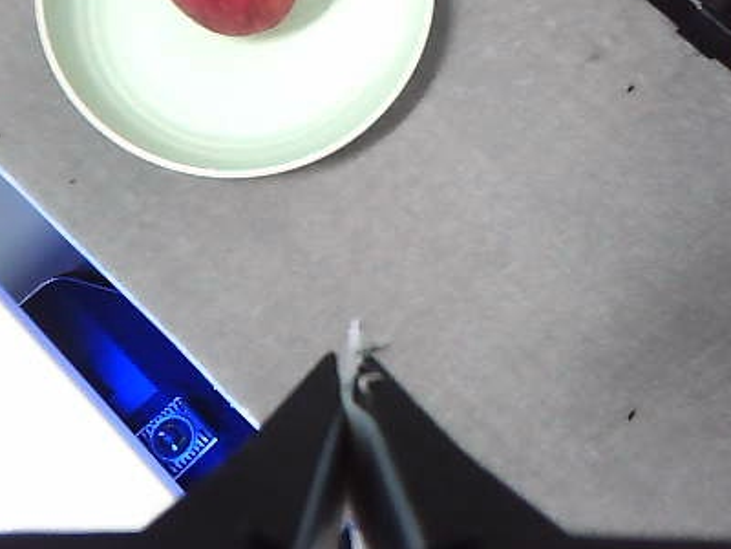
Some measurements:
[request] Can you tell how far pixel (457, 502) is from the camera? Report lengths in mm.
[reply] I'd estimate 87 mm.
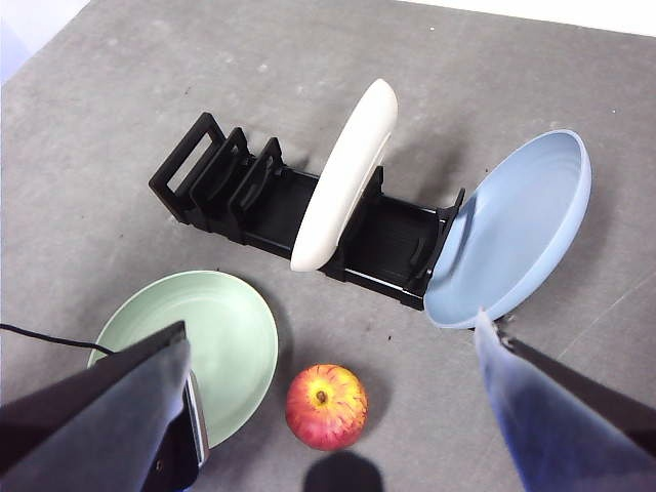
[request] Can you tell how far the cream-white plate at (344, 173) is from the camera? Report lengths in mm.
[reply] I'd estimate 356 mm.
